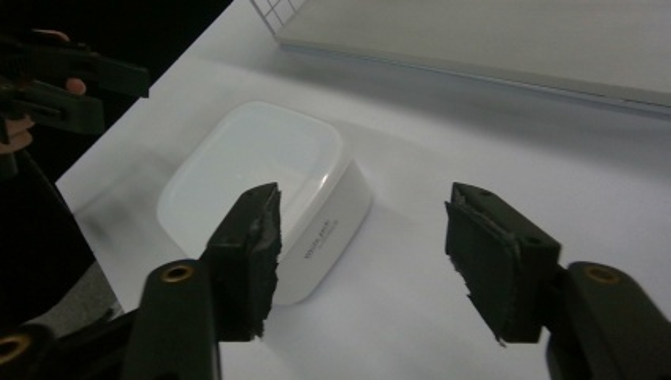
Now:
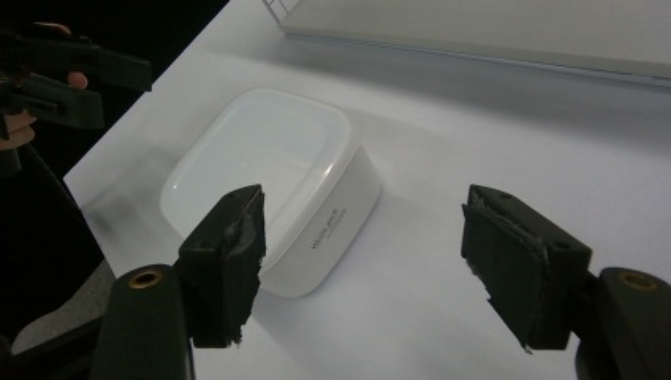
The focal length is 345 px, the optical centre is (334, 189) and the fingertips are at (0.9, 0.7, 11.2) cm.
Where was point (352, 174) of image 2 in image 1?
[344, 186]
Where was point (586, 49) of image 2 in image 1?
[566, 72]
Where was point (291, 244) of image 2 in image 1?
[287, 253]
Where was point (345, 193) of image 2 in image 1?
[337, 205]
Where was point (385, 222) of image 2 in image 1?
[375, 232]
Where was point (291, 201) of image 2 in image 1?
[287, 210]
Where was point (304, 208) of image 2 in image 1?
[299, 218]
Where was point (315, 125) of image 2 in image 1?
[310, 139]
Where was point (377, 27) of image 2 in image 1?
[371, 42]
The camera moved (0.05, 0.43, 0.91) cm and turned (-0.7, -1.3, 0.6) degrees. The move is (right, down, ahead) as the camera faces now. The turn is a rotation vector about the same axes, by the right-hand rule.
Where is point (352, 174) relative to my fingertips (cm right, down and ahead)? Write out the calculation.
Match in image 1: (344, 186)
Lens distortion: small
With the camera's turn undone = (344, 186) rotated by (0.7, 1.3, -0.6) degrees = (352, 182)
Parallax in y = 182 - 174 = 8 px, too small to triangulate
Depth by eye ≈ 19.9 cm
Right of the camera = (x - centre x) * depth / focal length = (352 - 334) * 19.9 / 345 = 1.0 cm
Down from the camera = (y - centre y) * depth / focal length = (174 - 189) * 19.9 / 345 = -0.9 cm
Offset = (right, down, depth) - fingertips = (1.0, -0.9, 19.9) - (0.9, 0.7, 11.2) = (0.1, -1.6, 8.7) cm
Is that point where the fingertips would close? no
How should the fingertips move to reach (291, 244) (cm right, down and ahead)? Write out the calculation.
Match in image 1: (287, 253)
Lens distortion: small
With the camera's turn undone = (287, 253) rotated by (0.7, 1.3, -0.6) degrees = (296, 249)
Parallax in x = 296 - 291 = 5 px, too small to triangulate
Depth by eye ≈ 18.2 cm
Right of the camera = (x - centre x) * depth / focal length = (291 - 334) * 18.2 / 345 = -2.3 cm
Down from the camera = (y - centre y) * depth / focal length = (244 - 189) * 18.2 / 345 = 2.9 cm
Offset = (right, down, depth) - fingertips = (-2.3, 2.9, 18.2) - (0.9, 0.7, 11.2) = (-3.2, 2.2, 7.0) cm
Is that point where the fingertips would close? no
